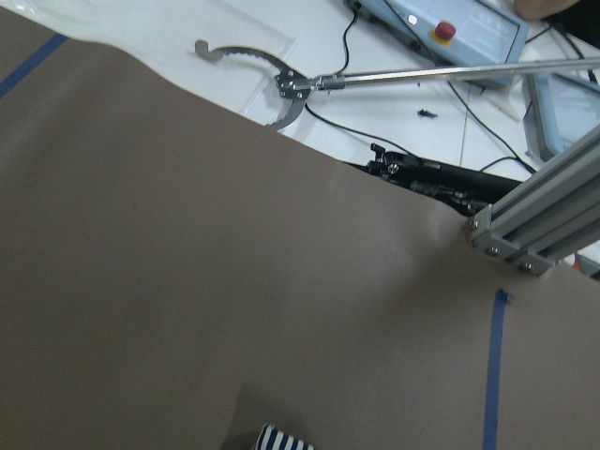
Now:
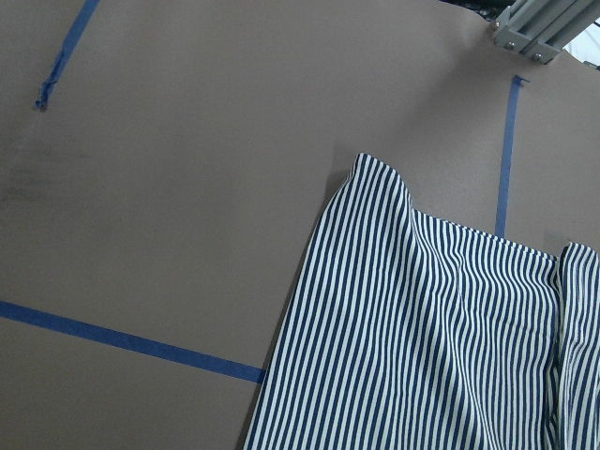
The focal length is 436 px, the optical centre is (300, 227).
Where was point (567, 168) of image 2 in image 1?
[574, 429]
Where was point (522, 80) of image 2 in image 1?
[508, 296]
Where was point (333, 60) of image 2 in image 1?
[257, 258]
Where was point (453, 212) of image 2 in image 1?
out of view
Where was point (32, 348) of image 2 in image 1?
out of view
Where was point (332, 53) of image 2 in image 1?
[257, 249]
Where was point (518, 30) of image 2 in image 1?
[503, 236]
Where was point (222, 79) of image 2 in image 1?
[86, 279]
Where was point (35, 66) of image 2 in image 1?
out of view
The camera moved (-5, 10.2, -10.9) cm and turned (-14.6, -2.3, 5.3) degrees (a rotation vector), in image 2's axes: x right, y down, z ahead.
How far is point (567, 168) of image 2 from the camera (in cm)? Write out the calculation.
Same point in image 1: (574, 429)
Lens distortion: small
Corrected for the turn = (574, 429) rotated by (14.6, 2.3, -5.3) degrees = (590, 285)
Disparity in y = 285 - 168 = 117 px
Pixels from centre = 285 - 227 = 58 px
Depth = (focal length · move down - pixels from centre · move ahead) / disparity = (436 · 10.2 - 58 · (-10.9)) / 117 = (4447.2 - (-632.2)) / 117 = 5079.4 / 117 = 43.4 cm
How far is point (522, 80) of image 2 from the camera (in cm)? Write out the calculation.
Same point in image 1: (508, 296)
Lens distortion: small
Corrected for the turn = (508, 296) rotated by (14.6, 2.3, -5.3) degrees = (530, 164)
Disparity in y = 164 - 80 = 84 px
Pixels from centre = 164 - 227 = -63 px
Depth = (focal length · move down - pixels from centre · move ahead) / disparity = (436 · 10.2 - (-63) · (-10.9)) / 84 = (4447.2 - 686.7) / 84 = 3760.5 / 84 = 44.8 cm
